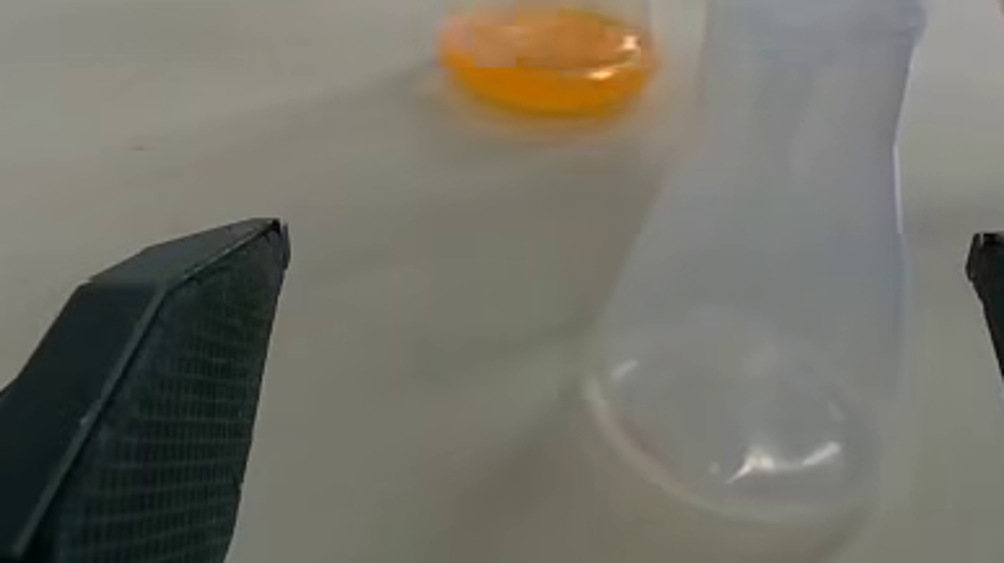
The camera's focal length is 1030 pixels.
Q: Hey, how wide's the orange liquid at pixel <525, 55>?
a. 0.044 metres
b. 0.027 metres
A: a
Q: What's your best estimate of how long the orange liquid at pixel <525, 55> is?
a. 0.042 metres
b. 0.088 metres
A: b
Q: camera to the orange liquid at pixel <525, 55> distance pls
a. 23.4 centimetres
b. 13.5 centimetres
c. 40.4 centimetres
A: c
